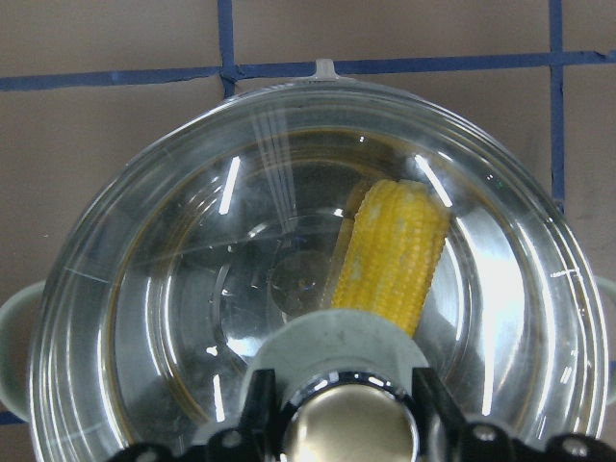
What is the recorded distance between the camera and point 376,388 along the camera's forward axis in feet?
0.446

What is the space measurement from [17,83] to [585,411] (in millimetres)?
394

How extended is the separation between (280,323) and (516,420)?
0.145 m

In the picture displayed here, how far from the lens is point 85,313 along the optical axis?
0.193 m

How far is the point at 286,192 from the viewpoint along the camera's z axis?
26.4cm

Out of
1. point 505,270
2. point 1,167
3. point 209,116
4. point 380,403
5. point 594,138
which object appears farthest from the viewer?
point 594,138

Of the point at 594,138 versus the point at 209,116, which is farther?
the point at 594,138

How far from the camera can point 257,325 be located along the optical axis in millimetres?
285

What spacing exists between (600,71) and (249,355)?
32.6cm

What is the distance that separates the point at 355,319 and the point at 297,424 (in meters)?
0.043

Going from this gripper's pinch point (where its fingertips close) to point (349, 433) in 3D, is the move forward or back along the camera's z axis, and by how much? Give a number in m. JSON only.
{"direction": "back", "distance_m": 0.027}

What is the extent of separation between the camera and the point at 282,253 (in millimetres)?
293

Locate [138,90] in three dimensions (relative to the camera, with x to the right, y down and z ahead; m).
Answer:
(-0.121, -0.099, 0.315)

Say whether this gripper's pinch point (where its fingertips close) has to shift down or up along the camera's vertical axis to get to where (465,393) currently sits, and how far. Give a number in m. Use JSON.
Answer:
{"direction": "down", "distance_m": 0.038}

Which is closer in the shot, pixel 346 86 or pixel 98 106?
pixel 346 86

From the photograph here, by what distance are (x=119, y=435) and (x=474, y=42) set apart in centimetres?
33.3

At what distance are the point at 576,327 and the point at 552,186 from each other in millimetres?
161

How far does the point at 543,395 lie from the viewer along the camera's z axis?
0.711 ft

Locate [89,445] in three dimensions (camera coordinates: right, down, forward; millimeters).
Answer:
(-95, 93, 193)

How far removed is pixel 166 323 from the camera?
24.7 cm

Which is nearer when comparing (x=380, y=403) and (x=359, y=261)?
(x=380, y=403)

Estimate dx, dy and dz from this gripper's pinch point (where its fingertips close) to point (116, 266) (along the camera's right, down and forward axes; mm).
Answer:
(-97, -42, 39)

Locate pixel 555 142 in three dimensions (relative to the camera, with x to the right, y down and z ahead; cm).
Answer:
(18.4, -6.6, 33.4)

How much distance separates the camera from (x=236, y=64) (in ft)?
1.043

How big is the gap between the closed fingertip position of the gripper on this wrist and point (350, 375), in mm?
26

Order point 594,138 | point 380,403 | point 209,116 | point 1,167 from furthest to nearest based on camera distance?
point 594,138 > point 1,167 > point 209,116 > point 380,403

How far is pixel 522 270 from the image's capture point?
0.721 feet
